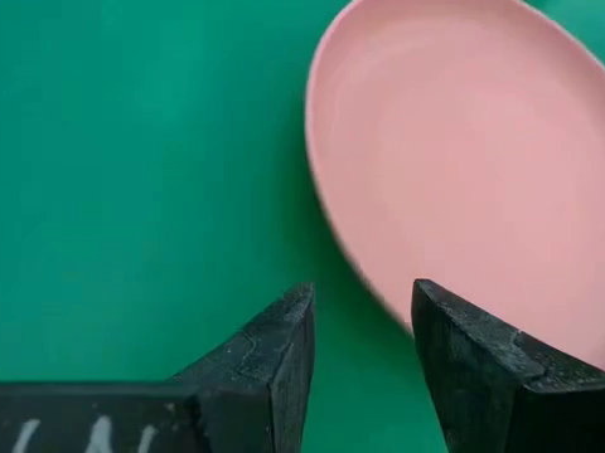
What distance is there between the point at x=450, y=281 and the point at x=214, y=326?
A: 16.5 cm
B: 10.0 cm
B: 10.0 cm
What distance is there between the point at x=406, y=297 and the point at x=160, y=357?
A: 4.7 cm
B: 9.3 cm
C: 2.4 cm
B: 9.3 cm
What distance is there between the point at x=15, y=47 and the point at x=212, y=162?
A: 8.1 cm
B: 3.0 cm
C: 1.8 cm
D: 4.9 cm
A: 8.1 cm
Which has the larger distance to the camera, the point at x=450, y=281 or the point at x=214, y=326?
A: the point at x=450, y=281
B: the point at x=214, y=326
A: the point at x=450, y=281
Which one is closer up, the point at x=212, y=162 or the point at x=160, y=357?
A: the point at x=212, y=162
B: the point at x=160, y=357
B: the point at x=160, y=357
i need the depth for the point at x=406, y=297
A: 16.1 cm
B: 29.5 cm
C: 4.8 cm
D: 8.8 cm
A: 16.1 cm
